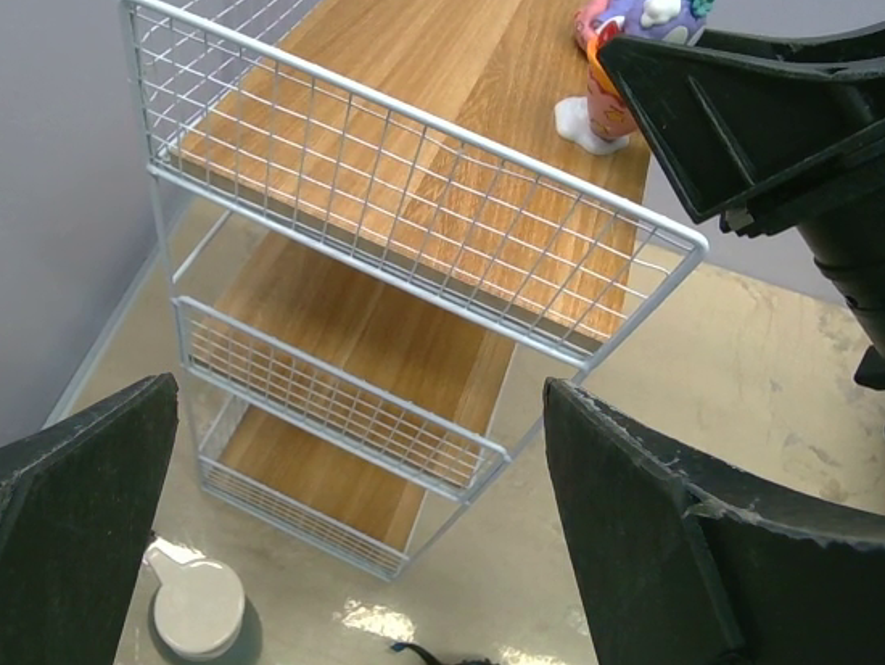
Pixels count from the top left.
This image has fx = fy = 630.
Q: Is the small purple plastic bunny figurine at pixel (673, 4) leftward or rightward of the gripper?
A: right
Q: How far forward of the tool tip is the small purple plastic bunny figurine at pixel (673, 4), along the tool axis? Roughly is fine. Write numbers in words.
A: seventeen centimetres
